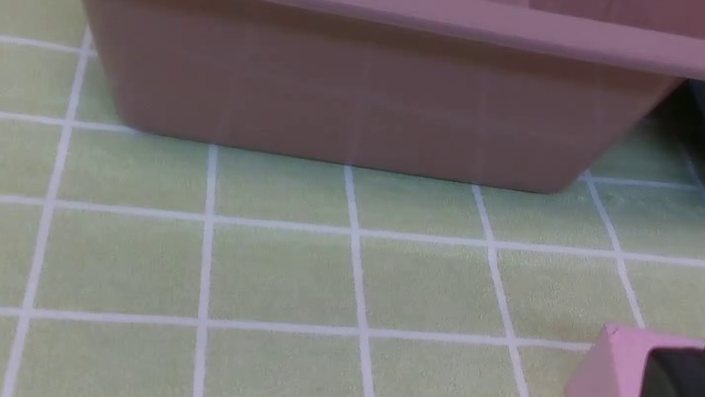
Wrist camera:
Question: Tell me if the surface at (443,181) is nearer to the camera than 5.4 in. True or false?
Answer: false

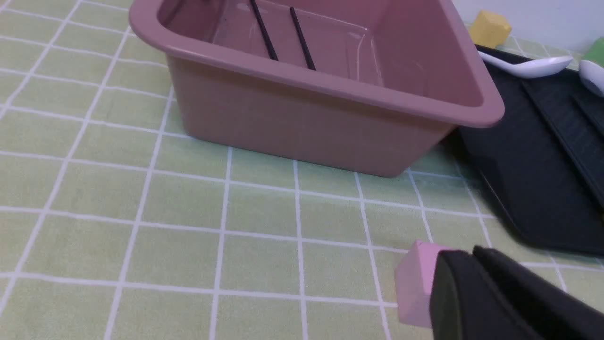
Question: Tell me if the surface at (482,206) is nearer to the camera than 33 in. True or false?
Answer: true

